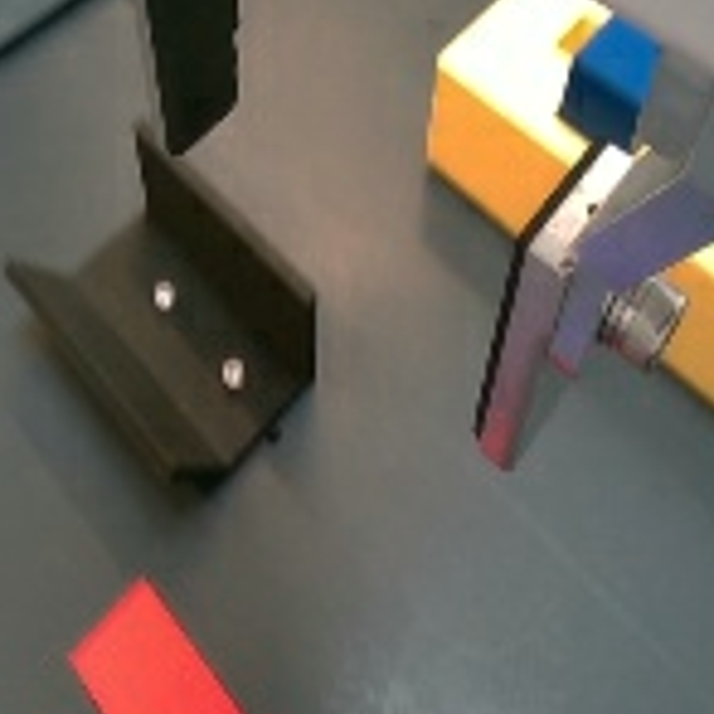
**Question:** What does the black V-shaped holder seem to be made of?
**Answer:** It looks like dark metal or hard plastic.

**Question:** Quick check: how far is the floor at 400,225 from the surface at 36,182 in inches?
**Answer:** 8.1 inches

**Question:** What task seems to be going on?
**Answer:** Possibly picking up or placing blocks

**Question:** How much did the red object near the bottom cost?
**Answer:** The photo doesn't show its price, so I can't tell.

